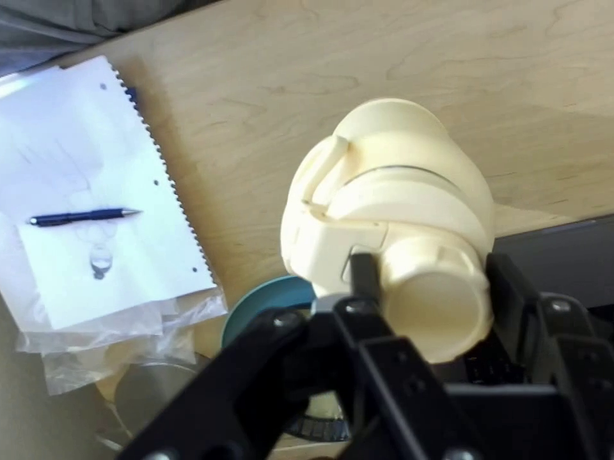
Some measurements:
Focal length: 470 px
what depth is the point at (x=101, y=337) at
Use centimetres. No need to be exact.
around 64 cm
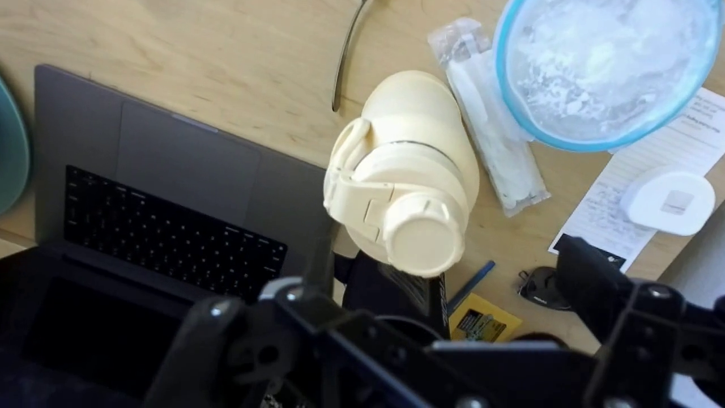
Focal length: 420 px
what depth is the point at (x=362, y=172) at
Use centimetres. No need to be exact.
around 22 cm
